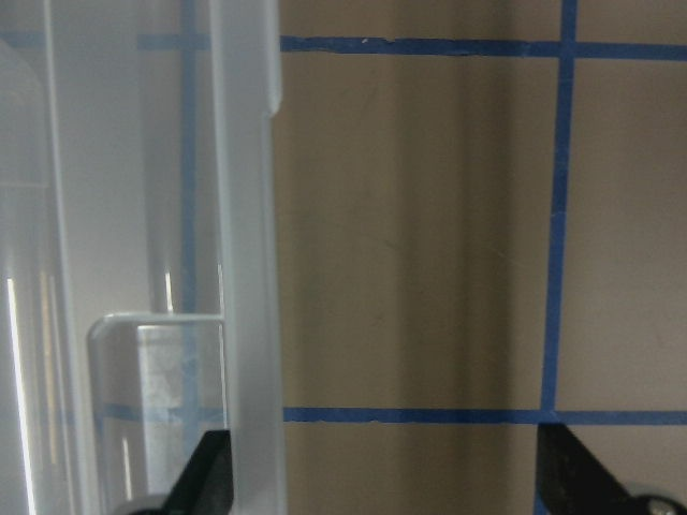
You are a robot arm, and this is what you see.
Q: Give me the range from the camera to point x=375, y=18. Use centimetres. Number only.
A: 31
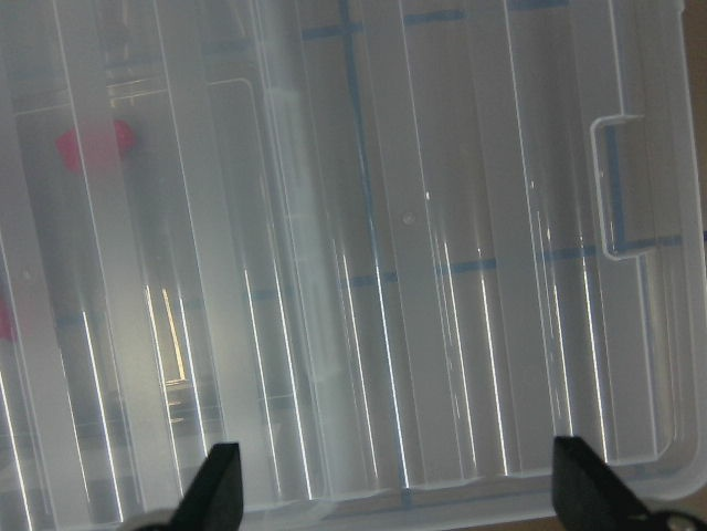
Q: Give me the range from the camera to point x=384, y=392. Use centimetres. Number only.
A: 50
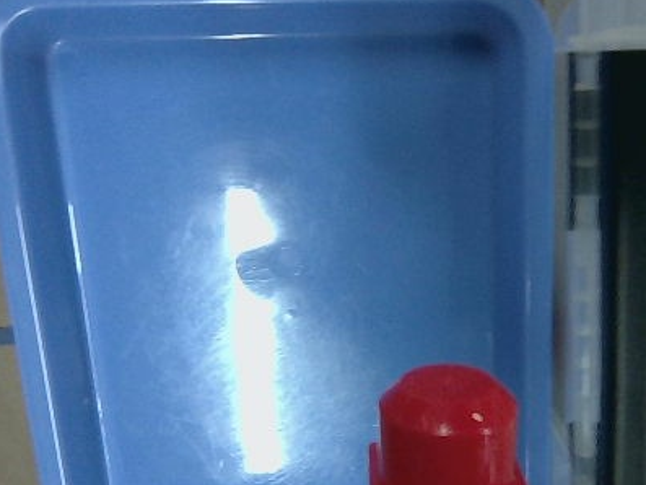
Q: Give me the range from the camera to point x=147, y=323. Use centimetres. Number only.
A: 42
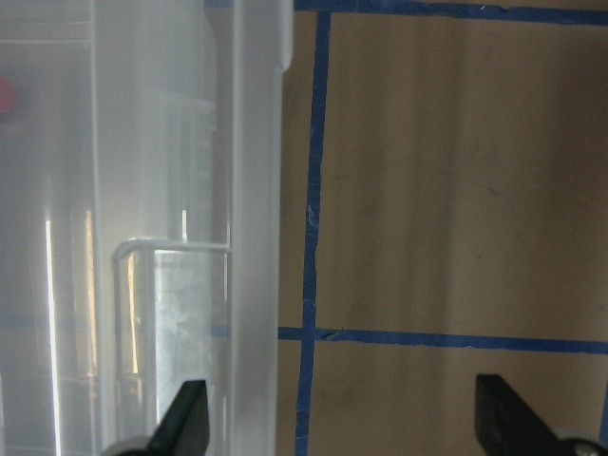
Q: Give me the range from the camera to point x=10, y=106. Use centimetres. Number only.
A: 29
